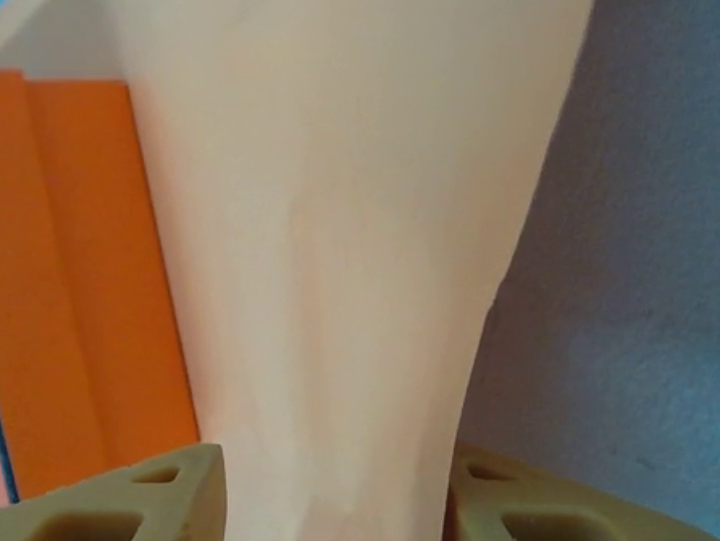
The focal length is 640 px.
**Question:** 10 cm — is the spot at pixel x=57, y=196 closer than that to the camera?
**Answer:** no

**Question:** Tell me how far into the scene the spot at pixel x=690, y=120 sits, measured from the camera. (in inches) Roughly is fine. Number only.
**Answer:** 4

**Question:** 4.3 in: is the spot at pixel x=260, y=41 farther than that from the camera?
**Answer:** yes

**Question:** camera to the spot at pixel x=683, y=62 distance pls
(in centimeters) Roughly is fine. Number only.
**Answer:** 11

